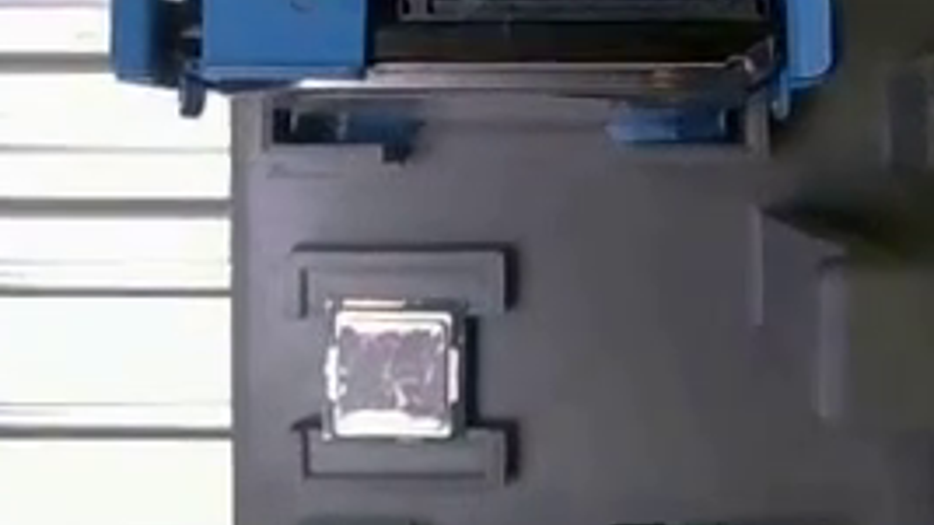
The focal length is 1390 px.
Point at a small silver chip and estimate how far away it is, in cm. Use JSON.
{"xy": [397, 355], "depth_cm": 36.0}
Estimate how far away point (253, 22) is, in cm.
21.9
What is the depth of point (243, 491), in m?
0.373
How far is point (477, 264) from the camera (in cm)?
36.1
